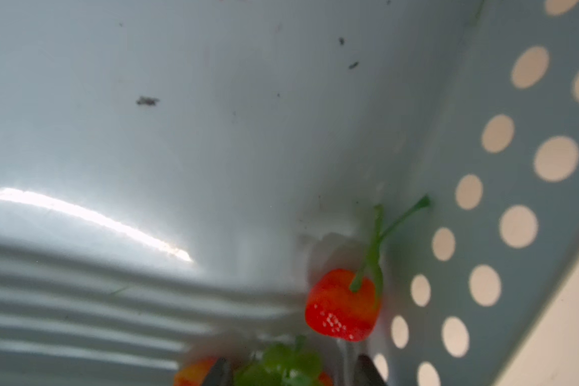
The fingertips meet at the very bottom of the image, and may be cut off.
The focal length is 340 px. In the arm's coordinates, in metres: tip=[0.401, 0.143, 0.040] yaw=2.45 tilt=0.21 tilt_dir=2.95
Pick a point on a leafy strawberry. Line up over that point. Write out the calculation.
Leafy strawberry: pixel (341, 313)
Spot straight below the gripper: (269, 315)
Offset right in the picture: about 0.019 m
Offset up in the picture: about 0.013 m
Picture right, in the arm's axes = (cos(yaw), sin(yaw)) = (cos(2.45), sin(2.45)) = (-0.770, 0.638)
Picture up, in the arm's axes = (-sin(yaw), cos(yaw)) = (-0.638, -0.770)
Move = offset right * picture right + offset up * picture up = 0.019 * (-0.770, 0.638) + 0.013 * (-0.638, -0.770) = (-0.023, 0.002) m
Target = tip + move = (0.401, 0.143) + (-0.023, 0.002) = (0.378, 0.145) m
Length of the move = sqrt((-0.023)^2 + 0.002^2) = 0.023 m
Already lined up (within 0.02 m)? 0.023 >= 0.02, so no
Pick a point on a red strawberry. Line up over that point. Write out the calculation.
Red strawberry: pixel (190, 376)
Spot straight below the gripper: (269, 315)
Offset right in the picture: about -0.028 m
Offset up in the picture: about -0.018 m
Picture right, in the arm's axes = (cos(yaw), sin(yaw)) = (cos(2.45), sin(2.45)) = (-0.770, 0.638)
Picture up, in the arm's axes = (-sin(yaw), cos(yaw)) = (-0.638, -0.770)
Move = offset right * picture right + offset up * picture up = -0.028 * (-0.770, 0.638) + (-0.018) * (-0.638, -0.770) = (0.033, -0.004) m
Target = tip + move = (0.401, 0.143) + (0.033, -0.004) = (0.434, 0.139) m
Length of the move = sqrt(0.033^2 + (-0.004)^2) = 0.033 m
Already lined up (within 0.02 m)? 0.033 >= 0.02, so no
